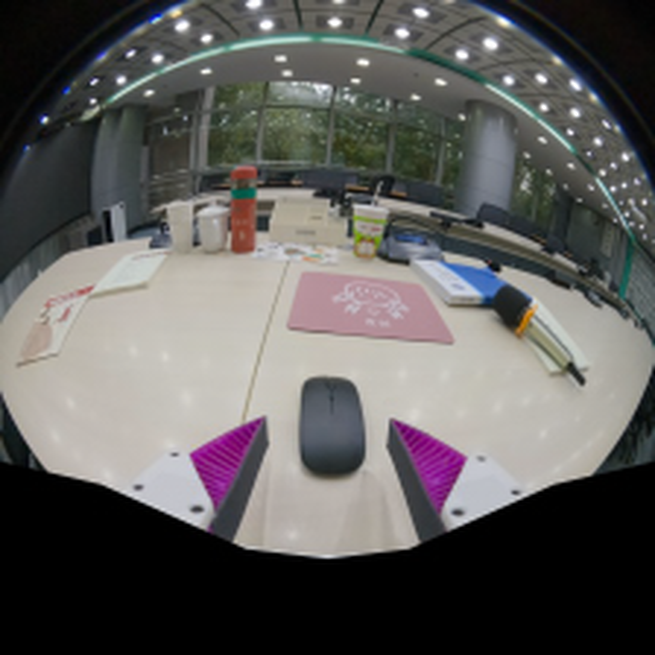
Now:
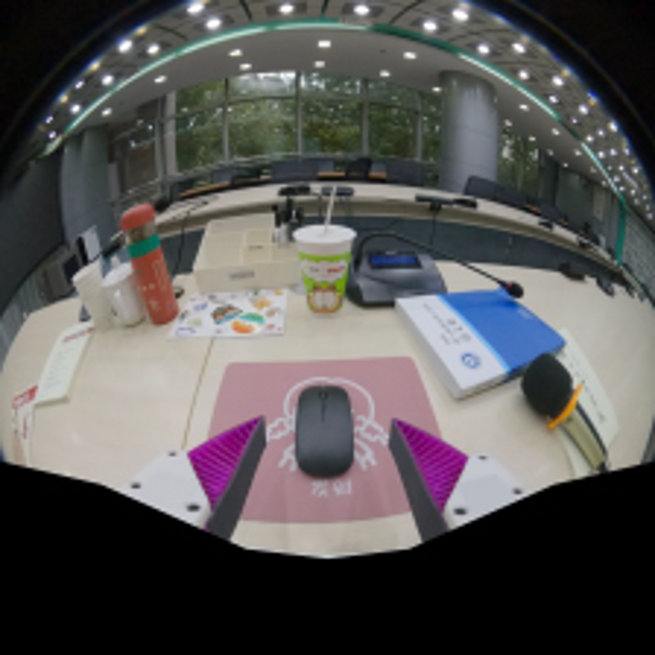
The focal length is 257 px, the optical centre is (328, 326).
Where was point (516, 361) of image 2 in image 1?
[489, 292]
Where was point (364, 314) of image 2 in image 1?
[388, 265]
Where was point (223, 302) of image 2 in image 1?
[291, 247]
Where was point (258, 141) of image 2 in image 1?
[284, 148]
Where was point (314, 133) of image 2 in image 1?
[340, 147]
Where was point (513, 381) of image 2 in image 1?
[488, 307]
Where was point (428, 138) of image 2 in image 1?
[449, 165]
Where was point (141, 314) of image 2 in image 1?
[222, 245]
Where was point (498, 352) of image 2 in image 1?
[477, 288]
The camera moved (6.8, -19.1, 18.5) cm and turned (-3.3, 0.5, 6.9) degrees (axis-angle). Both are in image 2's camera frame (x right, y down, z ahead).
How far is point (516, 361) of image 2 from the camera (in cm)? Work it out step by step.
In image 1: (489, 292)
Lens distortion: too large to triangulate
Depth by eye ≈ 29.4 cm
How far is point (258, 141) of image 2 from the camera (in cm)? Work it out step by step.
In image 1: (284, 148)
Lens distortion: too large to triangulate
Depth by eye ≈ 371.5 cm
